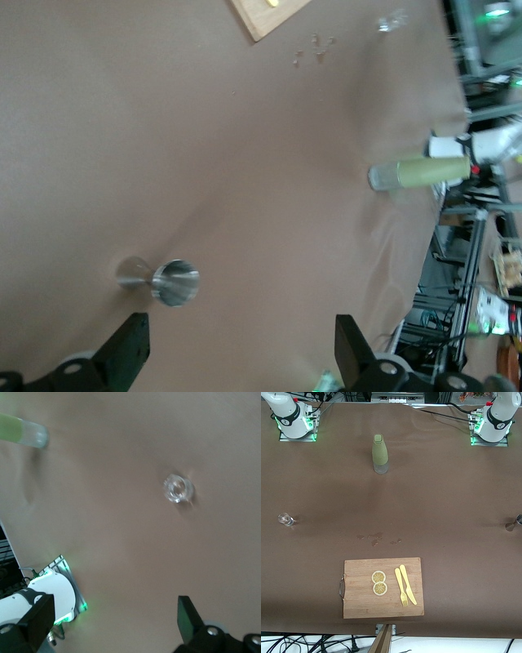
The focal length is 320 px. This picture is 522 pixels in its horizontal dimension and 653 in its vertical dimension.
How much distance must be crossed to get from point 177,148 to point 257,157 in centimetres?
16.0

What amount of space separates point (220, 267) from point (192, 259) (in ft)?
0.17

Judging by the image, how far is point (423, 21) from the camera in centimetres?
130.1

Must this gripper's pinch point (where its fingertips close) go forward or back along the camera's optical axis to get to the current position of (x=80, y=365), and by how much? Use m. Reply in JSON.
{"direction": "back", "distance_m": 0.060}

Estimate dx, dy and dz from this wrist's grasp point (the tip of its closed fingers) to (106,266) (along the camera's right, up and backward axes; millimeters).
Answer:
(-179, -17, -214)

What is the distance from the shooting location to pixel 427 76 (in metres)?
1.28

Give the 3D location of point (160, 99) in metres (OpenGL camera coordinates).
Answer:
(-0.146, 0.140, -0.443)

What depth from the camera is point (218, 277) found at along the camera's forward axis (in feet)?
1.61

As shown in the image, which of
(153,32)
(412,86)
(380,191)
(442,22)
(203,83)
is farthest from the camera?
(442,22)

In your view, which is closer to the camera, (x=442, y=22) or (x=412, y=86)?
(x=412, y=86)

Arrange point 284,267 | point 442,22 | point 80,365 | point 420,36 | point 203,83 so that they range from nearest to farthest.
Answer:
point 80,365 < point 203,83 < point 284,267 < point 420,36 < point 442,22

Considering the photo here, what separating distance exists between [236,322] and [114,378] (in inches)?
16.35

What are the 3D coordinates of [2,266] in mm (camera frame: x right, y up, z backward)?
(-258, -66, -310)

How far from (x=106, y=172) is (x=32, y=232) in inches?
4.00

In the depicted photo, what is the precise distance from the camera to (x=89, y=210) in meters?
0.37

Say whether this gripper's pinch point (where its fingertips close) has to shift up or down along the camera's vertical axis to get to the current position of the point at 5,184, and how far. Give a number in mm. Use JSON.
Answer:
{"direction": "up", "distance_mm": 77}

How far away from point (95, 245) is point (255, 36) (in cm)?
44.9

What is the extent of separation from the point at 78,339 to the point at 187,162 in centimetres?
26.0

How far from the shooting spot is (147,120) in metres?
0.43

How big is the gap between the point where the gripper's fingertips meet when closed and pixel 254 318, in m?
0.40

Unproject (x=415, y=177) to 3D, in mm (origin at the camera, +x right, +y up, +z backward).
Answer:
(375, 54, -778)

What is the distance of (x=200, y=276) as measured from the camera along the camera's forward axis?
46.8 centimetres

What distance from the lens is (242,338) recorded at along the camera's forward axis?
1.687ft

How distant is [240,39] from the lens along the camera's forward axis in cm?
55.9

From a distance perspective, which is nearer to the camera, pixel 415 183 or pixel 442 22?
pixel 415 183

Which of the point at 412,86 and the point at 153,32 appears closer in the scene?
the point at 153,32

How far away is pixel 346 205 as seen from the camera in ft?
2.52
